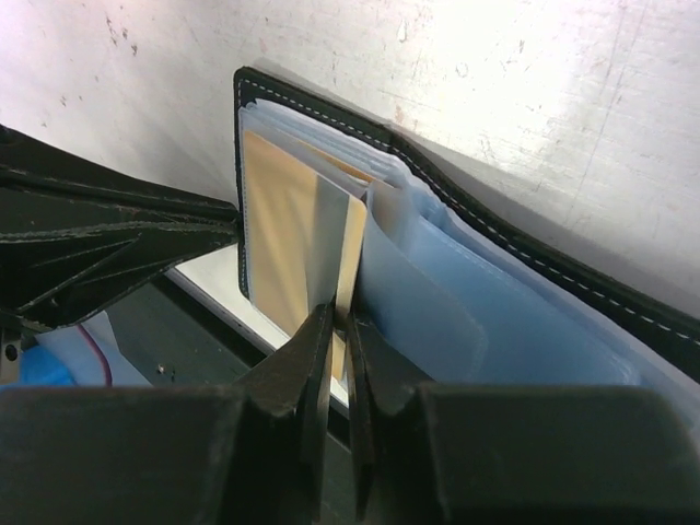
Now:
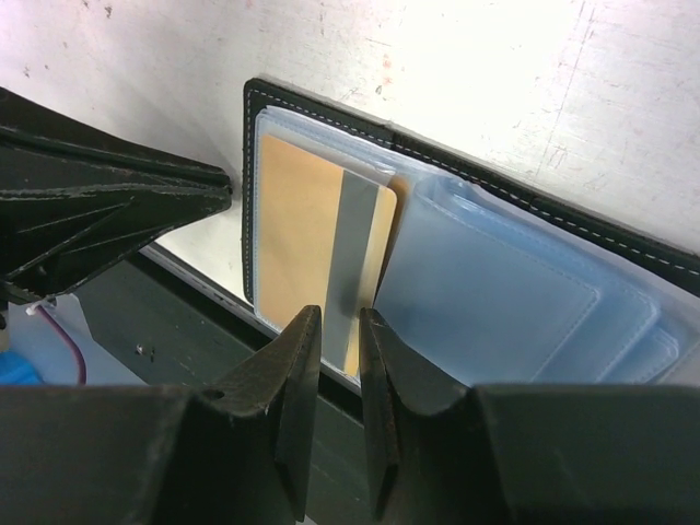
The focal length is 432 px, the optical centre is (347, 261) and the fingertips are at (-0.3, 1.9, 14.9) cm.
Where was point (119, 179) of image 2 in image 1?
[125, 218]
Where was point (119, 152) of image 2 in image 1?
[127, 190]
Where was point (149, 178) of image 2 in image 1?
[156, 216]
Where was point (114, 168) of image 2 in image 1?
[121, 207]
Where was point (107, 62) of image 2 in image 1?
[133, 97]
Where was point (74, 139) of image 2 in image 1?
[83, 179]
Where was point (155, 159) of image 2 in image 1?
[163, 196]
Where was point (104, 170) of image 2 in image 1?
[111, 209]
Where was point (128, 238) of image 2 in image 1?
[138, 271]
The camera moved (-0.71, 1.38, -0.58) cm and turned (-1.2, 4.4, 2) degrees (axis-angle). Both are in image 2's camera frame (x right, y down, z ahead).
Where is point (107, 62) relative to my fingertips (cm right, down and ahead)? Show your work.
In image 1: (133, 97)
Lens distortion: small
Without the rotation = (133, 97) rotated by (1.2, -4.4, -2) degrees = (82, 88)
Parallax in y = 88 − 62 = 26 px
Pixels from centre = 88 − 261 = -173 px
Depth = (focal length × move down − pixels from centre × move ahead) ÷ parallax = (432 × 1.38 − (-173) × (-0.58)) ÷ 26 = (596.16 − 100.34) ÷ 26 = 495.82 ÷ 26 = 19.1 cm
Right of the camera ≈ -10.8 cm
Down from the camera ≈ -8.9 cm
Offset = (right, down, depth) − fingertips = (-10.8, -8.9, 19.1) − (-0.3, 1.9, 14.9) = (-10.5, -10.8, 4.2) cm
If I closed now, would that point be between the fingertips? no
